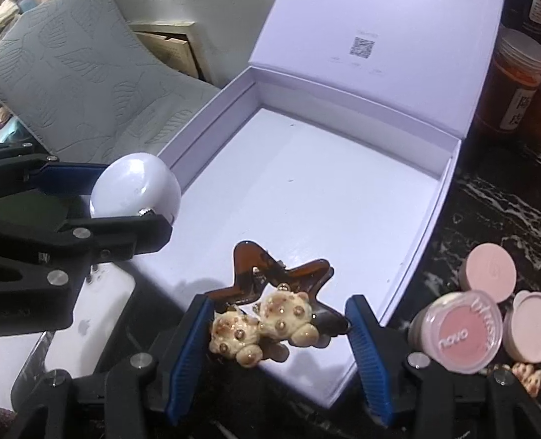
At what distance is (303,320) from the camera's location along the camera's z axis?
3.75 inches

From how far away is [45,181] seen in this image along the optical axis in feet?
0.436

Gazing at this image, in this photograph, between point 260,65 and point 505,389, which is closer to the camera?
point 505,389

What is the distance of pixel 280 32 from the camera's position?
0.890 feet

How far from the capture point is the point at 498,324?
0.469 feet

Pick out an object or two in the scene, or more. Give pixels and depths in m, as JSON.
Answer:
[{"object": "open white gift box", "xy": [439, 195], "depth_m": 0.206}, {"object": "round white compact case", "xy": [134, 185], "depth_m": 0.139}]

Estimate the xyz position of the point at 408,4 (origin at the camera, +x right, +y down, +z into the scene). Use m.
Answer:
(0.124, -0.196, 0.206)

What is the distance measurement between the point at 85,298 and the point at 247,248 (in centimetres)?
23.3

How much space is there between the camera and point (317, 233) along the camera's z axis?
0.836 ft

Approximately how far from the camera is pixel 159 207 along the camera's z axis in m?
0.143

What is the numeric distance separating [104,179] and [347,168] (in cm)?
21.1

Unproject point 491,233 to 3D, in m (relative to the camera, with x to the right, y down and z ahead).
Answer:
(0.202, 0.013, 0.226)

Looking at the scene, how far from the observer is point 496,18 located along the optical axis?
0.550ft

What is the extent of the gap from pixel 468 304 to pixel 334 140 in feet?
0.666

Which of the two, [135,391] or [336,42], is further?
[336,42]

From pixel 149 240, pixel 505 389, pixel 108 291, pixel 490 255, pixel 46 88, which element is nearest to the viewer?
pixel 505 389

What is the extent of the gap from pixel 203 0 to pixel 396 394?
819 mm

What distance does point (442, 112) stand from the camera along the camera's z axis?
0.211m
